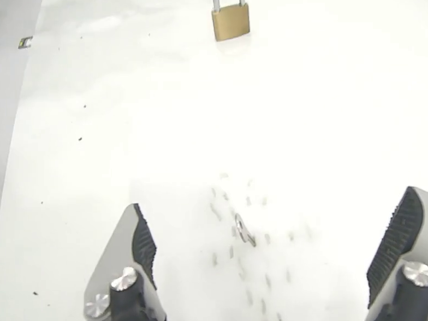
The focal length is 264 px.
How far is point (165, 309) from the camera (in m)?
0.168
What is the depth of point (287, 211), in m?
0.202
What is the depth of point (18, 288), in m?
0.179
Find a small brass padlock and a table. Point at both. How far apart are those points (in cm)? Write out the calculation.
Small brass padlock: pixel (230, 17), depth: about 30.7 cm
Table: pixel (393, 78), depth: about 28.1 cm
Gap in the image plane: about 19.7 cm
Depth gap = 30.7 - 28.1 = 2.6 cm
Total distance = sqrt(gap in the image plane^2 + depth gap^2) = sqrt(19.7^2 + 2.6^2) = 19.9 cm
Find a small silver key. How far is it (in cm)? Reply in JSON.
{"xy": [245, 230], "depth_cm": 19.3}
